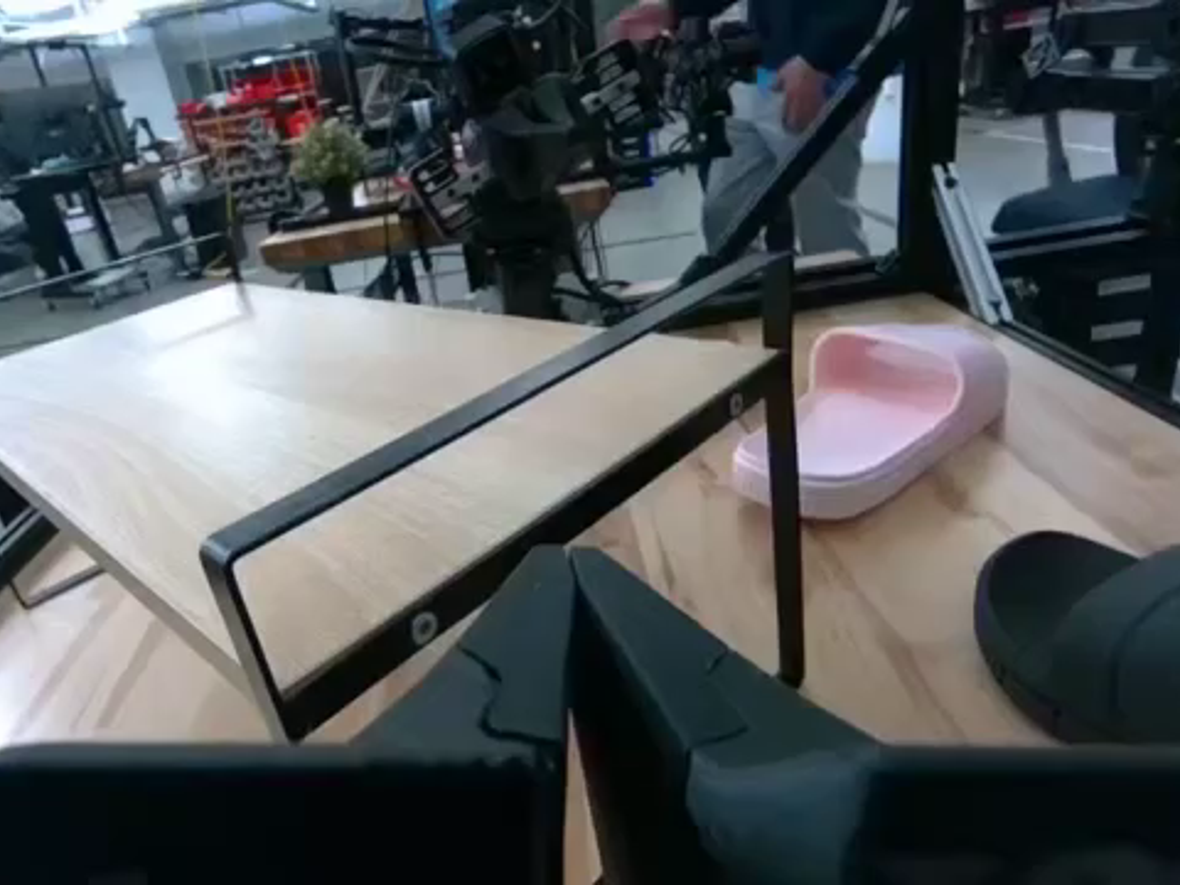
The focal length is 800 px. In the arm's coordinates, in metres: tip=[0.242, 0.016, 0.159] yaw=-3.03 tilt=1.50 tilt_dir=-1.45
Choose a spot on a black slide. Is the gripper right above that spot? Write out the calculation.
Black slide: at (1132, 642)
Where the gripper would land: below the picture
Offset right in the picture ≈ 0.170 m
Offset up in the picture ≈ 0.115 m
Picture right, in the arm's axes = (cos(yaw), sin(yaw)) = (cos(-3.03), sin(-3.03)) = (-0.994, -0.111)
Picture up, in the arm's axes = (-sin(yaw), cos(yaw)) = (0.111, -0.994)
Move = offset right * picture right + offset up * picture up = 0.170 * (-0.994, -0.111) + 0.115 * (0.111, -0.994) = (-0.156, -0.133) m
Goal = tip + move = (0.242, 0.016) + (-0.156, -0.133) = (0.086, -0.117) m
Length of the move = sqrt((-0.156)^2 + (-0.133)^2) = 0.205 m
Lined up (within 0.02 m)? 0.205 >= 0.02, so no
